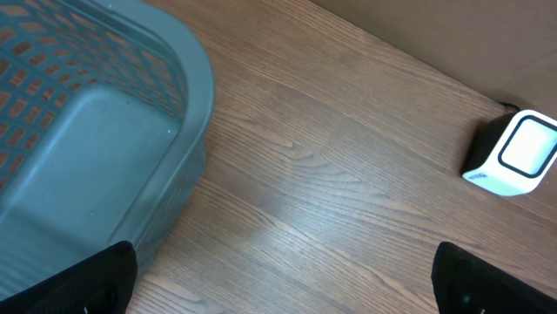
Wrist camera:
The z-distance from the camera to the point at (104, 279) is 7.9 cm.
The camera sees the point at (270, 13) at a depth of 51.0 cm.
In this photo, of the point at (507, 301) and the point at (432, 202), the more distant one is the point at (432, 202).
From the look of it, the point at (369, 161) is 48.2 cm from the camera.
The point at (508, 205) appears at a camera distance of 48.9 cm.
